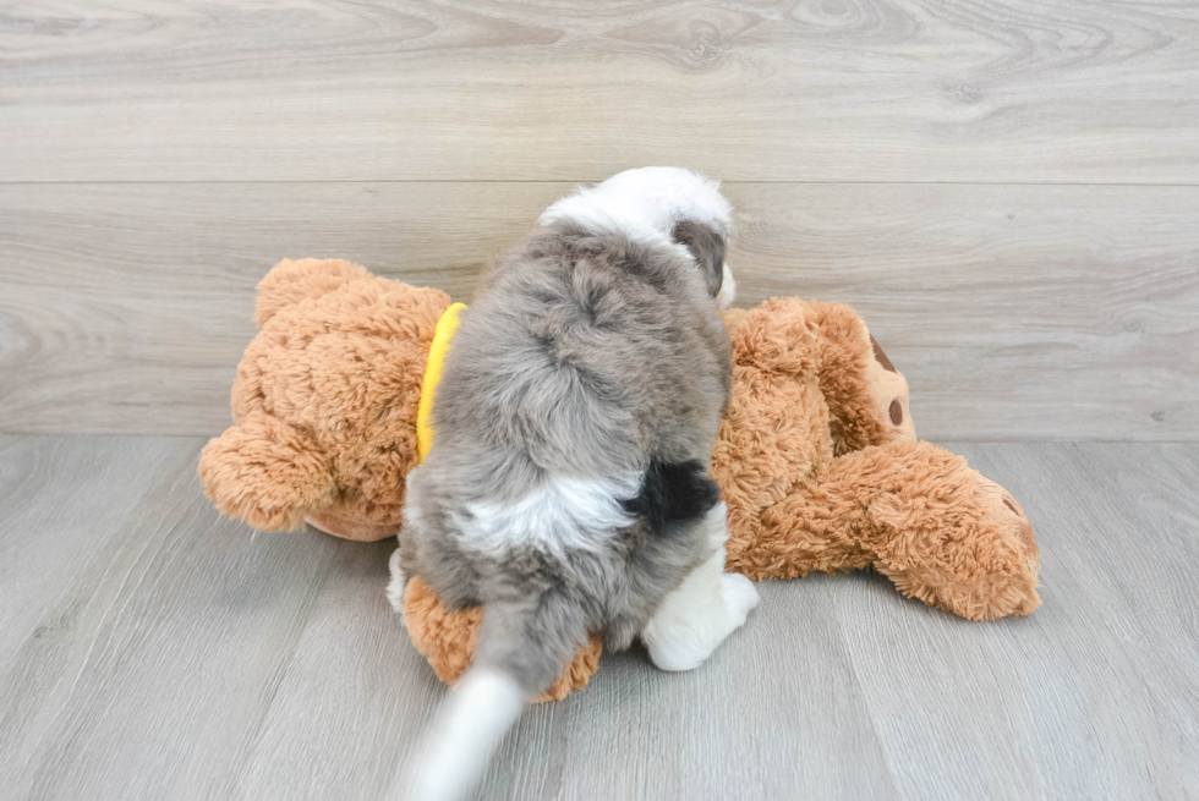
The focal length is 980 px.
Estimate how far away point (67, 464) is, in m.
0.698
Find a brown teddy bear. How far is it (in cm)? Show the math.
Pixel: (768, 449)
Edges: (236, 400), (1025, 516)
Size in the image = √((1025 - 236)² + (516 - 400)²) = 797 px
Real size ≈ 44.9 cm
Depth = focal length · real size / size in the image = 980 · 44.9 / 797 = 55.2 cm
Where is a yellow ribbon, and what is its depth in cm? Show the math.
Pixel: (434, 377)
Edges: (417, 462), (452, 305)
Size in the image = √((452 - 417)² + (462 - 305)²) = 161 px
Real size ≈ 8.6 cm
Depth = focal length · real size / size in the image = 980 · 8.6 / 161 = 52.3 cm
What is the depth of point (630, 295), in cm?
47.8
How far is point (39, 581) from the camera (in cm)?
58.7
